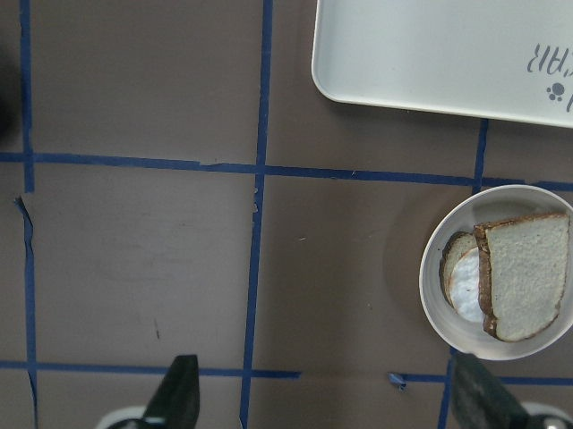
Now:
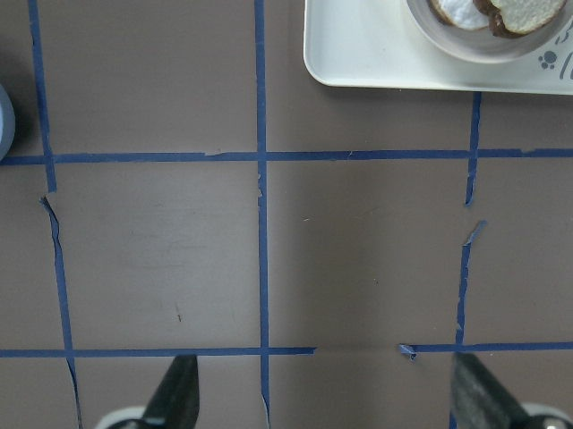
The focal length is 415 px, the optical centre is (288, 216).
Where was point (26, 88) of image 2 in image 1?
[8, 79]
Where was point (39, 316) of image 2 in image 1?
[5, 326]
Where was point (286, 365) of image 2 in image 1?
[269, 389]
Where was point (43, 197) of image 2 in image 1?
[18, 198]
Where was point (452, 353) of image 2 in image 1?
[443, 385]
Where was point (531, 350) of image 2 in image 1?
[521, 385]
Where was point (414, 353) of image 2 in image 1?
[403, 383]
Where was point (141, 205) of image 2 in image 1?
[127, 212]
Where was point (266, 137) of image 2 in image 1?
[266, 150]
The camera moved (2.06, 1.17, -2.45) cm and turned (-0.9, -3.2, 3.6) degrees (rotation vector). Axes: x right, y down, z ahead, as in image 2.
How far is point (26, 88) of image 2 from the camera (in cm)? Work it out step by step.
In image 1: (8, 79)
Lens distortion: small
Corrected for the turn = (8, 79) rotated by (0.9, 3.2, -3.6) degrees = (31, 93)
Shift in x = 31 − 26 = 5 px, too small to triangulate
Estimated depth ≈ 45.2 cm
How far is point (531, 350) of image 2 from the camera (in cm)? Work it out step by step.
In image 1: (521, 385)
Lens distortion: small
Corrected for the turn = (521, 385) rotated by (0.9, 3.2, -3.6) degrees = (561, 367)
Shift in x = 561 − 531 = 30 px
Pixels from centre = 561 − 288 = 273 px
Depth = (focal length × move right − pixels from centre × move ahead) ÷ shift = (415 × 2.06 − 273 × (-2.45)) ÷ 30 = (854.9 − (-668.85)) ÷ 30 = 1523.75 ÷ 30 = 50.8 cm
